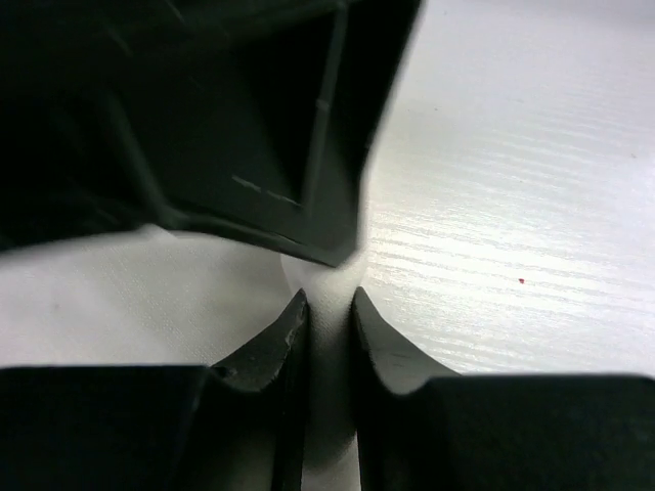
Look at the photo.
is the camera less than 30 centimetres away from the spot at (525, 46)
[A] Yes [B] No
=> A
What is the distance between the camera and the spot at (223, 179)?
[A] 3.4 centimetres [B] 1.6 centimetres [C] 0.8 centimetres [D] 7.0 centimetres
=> D
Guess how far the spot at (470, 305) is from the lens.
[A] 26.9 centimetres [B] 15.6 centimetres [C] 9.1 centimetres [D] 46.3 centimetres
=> B
